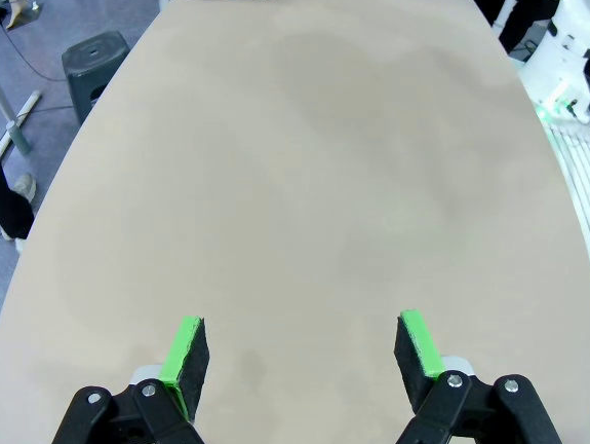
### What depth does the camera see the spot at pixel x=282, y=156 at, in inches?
I'd say 14.3 inches.

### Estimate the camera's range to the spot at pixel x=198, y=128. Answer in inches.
I'd estimate 14.8 inches.

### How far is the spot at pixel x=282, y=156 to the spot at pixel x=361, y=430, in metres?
Close to 0.256 metres.

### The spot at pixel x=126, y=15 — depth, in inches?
It's about 83.3 inches away.

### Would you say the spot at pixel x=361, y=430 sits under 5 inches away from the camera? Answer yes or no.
no

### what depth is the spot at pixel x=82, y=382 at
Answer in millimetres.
Maybe 235 millimetres.

